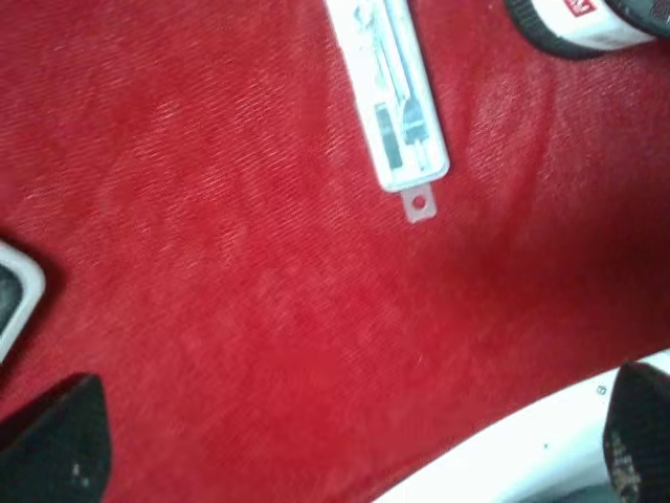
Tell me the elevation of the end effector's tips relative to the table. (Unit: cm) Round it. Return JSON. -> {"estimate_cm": 21}
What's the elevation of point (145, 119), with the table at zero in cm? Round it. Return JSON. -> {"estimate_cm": 0}
